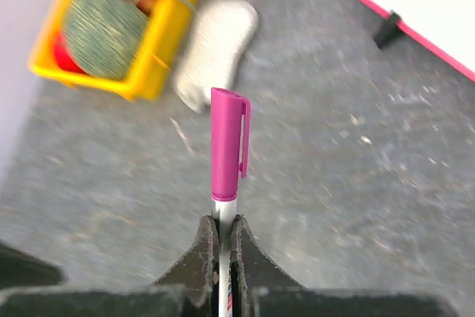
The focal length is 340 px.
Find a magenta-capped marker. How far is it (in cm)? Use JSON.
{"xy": [229, 106], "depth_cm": 12.1}
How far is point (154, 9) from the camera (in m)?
0.463
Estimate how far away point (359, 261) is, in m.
0.322
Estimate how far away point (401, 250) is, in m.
0.308
